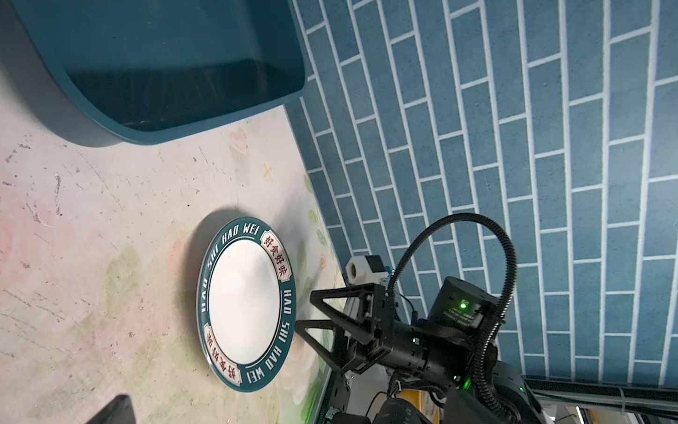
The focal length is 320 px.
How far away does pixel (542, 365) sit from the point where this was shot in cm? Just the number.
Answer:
73.4
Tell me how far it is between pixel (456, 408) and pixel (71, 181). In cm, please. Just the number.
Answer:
25.4
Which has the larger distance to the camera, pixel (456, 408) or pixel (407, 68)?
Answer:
pixel (407, 68)
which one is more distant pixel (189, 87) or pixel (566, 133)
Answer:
pixel (566, 133)
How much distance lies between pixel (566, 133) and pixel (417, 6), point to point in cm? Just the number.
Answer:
27.6
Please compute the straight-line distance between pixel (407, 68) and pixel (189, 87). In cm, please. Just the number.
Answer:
34.1
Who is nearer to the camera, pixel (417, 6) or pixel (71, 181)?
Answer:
pixel (71, 181)
